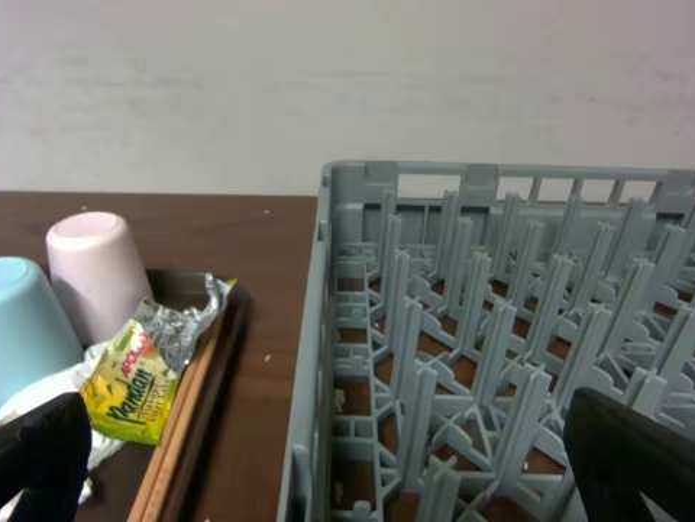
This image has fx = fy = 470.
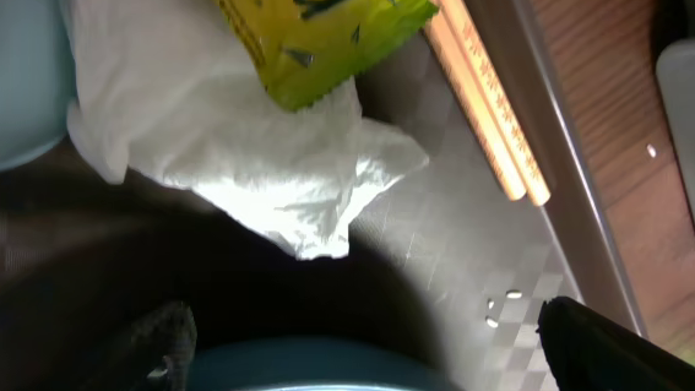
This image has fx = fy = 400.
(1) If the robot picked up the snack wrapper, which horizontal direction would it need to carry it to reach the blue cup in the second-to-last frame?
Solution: left
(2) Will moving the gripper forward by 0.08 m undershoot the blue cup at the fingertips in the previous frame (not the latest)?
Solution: Yep.
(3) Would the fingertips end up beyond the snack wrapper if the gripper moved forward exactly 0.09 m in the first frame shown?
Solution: Nope.
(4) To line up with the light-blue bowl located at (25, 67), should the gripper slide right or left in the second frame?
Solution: left
